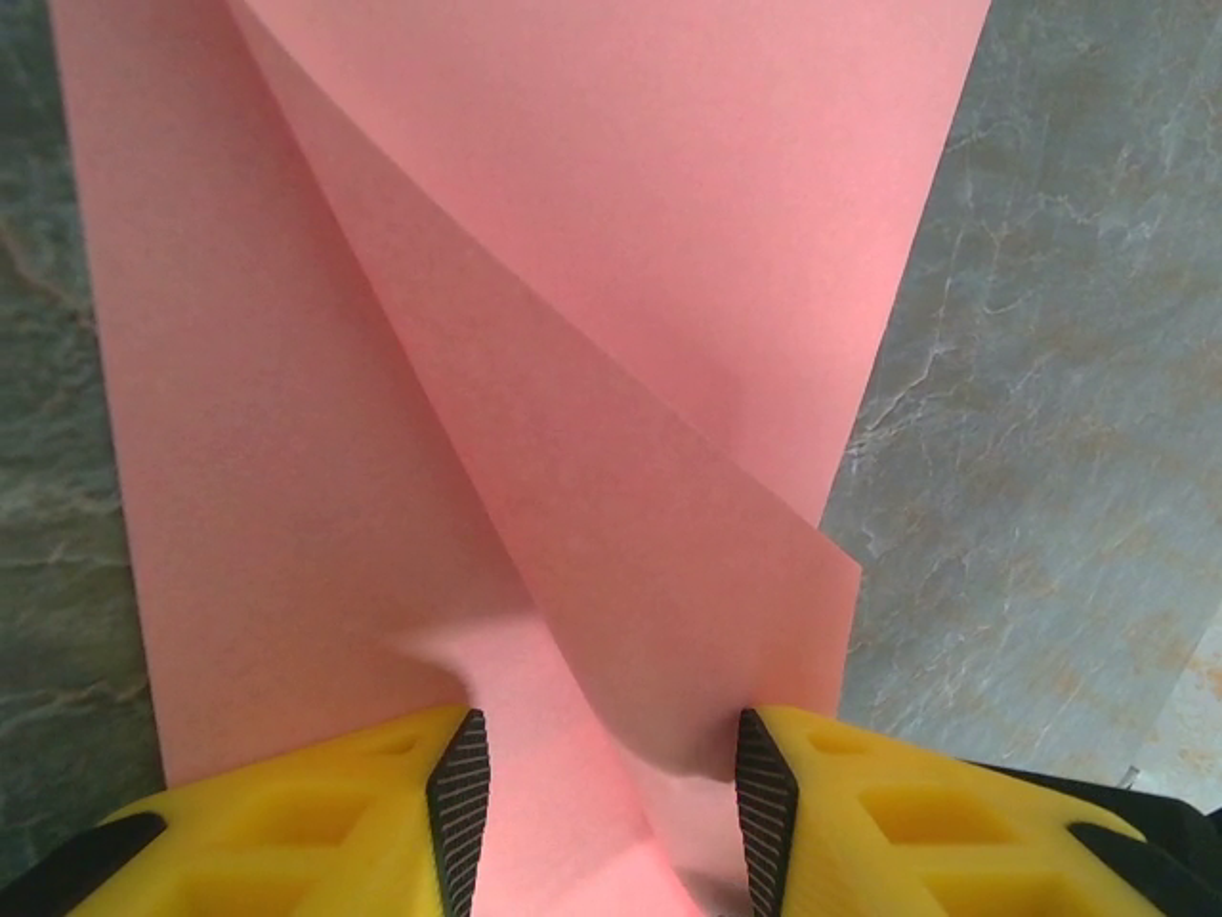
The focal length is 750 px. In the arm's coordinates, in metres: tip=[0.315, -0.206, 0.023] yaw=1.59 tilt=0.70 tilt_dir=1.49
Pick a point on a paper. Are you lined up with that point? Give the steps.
Paper: pixel (575, 287)
Where the gripper would land if lowered straight down: (571, 700)
Gap right in the image ≈ 0.005 m
Gap up in the image ≈ 0.054 m
Image right, in the arm's axes = (cos(yaw), sin(yaw)) = (cos(1.59), sin(1.59)) = (-0.019, 1.000)
Image up, in the arm's axes = (-sin(yaw), cos(yaw)) = (-1.000, -0.019)
Move = gap right * image right + gap up * image up = 0.005 * (-0.019, 1.000) + 0.054 * (-1.000, -0.019) = (-0.054, 0.004) m
Goal = tip + move = (0.315, -0.206) + (-0.054, 0.004) = (0.261, -0.202) m
Distance to move = sqrt((-0.054)^2 + 0.004^2) = 0.054 m
Lined up (within 0.02 m)? 0.054 >= 0.02, so no
